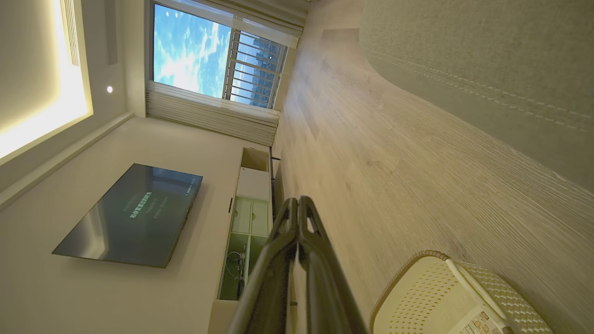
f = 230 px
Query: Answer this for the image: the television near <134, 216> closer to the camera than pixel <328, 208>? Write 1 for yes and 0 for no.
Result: 0
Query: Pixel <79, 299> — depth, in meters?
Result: 1.38 meters
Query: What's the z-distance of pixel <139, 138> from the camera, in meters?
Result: 3.13 meters
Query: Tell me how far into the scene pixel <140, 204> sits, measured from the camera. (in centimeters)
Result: 205 centimeters
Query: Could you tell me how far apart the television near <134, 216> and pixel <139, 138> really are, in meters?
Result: 1.63 meters
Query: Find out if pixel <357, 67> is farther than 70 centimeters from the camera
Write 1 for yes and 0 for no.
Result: 1
